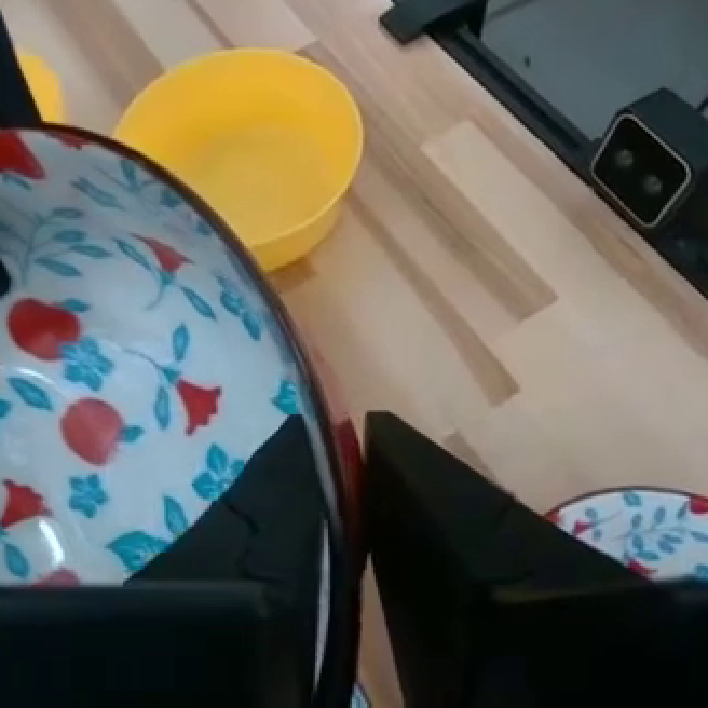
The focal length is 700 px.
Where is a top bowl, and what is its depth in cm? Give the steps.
Position in the image: (247, 117)
Opposite edges: (179, 65), (337, 206)
Apparent size = sqrt((337 - 179)^2 + (206 - 65)^2) = 212 px
True size: about 10.7 cm
Depth = focal length * true size / apparent size = 700 * 10.7 / 212 = 35.3 cm
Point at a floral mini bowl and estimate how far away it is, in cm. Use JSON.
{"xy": [674, 534], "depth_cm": 23.8}
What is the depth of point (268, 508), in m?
0.073
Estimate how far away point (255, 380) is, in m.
0.122
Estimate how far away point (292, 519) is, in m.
0.071
